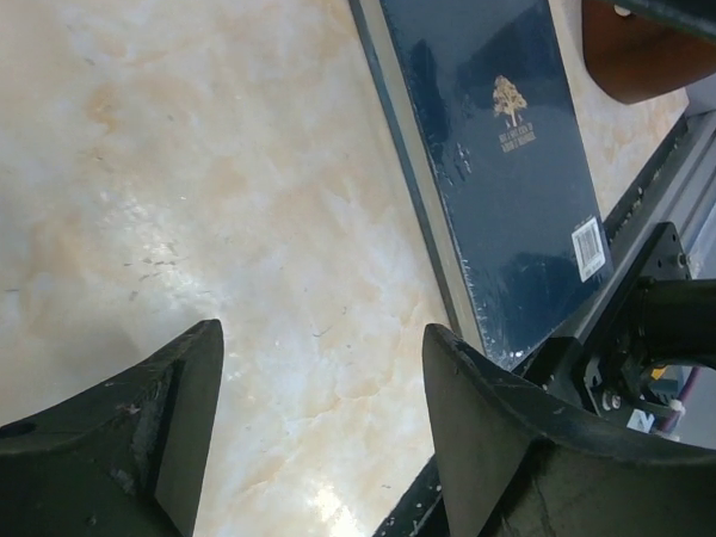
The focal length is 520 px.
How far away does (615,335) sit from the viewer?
14.67 inches

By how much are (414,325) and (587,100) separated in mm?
242

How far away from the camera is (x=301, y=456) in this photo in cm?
20.9

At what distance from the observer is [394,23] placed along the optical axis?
9.03 inches

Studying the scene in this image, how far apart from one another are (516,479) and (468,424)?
0.97 inches

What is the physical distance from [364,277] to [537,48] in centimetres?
17.6

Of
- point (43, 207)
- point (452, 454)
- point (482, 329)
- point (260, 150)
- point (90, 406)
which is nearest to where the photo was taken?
point (90, 406)

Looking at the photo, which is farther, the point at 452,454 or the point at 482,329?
the point at 482,329

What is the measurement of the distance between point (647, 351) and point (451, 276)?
0.213 m

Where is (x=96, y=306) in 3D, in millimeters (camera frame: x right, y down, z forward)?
(-85, 12, 160)

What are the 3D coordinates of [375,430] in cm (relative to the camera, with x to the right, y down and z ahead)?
(0.7, 7.4, 23.7)

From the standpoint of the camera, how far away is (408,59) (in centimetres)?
23.4

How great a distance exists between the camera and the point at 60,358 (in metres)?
0.152

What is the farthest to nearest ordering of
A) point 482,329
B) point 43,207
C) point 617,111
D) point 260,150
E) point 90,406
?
point 617,111 → point 482,329 → point 260,150 → point 43,207 → point 90,406

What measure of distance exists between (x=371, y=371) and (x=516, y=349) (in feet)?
0.283

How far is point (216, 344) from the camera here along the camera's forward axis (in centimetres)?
13.9

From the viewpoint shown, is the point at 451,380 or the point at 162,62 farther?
the point at 162,62

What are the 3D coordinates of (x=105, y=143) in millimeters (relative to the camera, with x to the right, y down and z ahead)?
(-84, -41, 164)

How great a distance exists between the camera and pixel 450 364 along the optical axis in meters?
0.119

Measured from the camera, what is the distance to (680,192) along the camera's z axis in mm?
490

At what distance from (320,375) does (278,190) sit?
3.12 inches

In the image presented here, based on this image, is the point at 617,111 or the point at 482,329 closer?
the point at 482,329

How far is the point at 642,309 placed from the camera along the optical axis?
38.5cm
